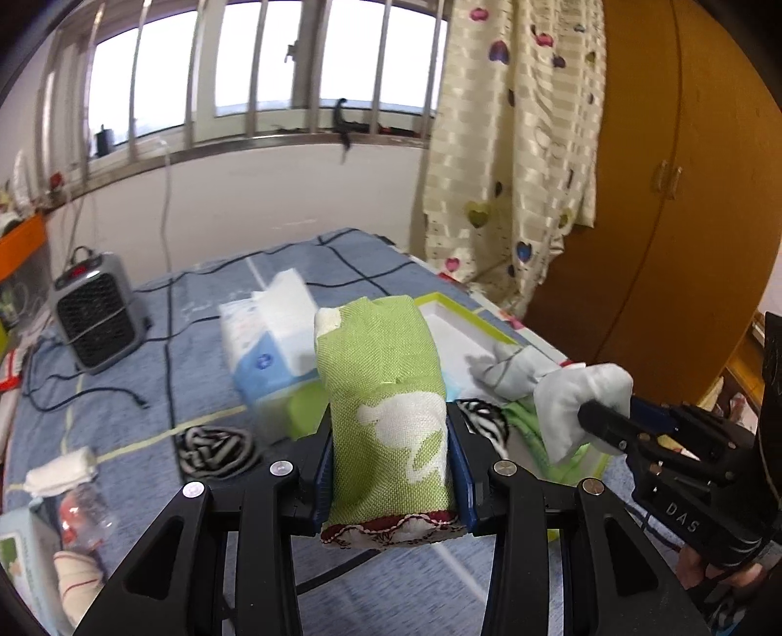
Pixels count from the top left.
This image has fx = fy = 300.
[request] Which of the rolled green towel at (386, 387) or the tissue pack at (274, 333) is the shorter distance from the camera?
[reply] rolled green towel
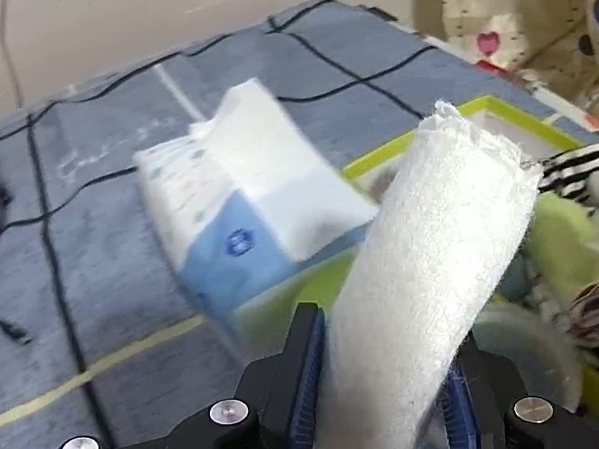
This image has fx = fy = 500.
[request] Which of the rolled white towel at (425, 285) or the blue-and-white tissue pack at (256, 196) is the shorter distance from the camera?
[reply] rolled white towel
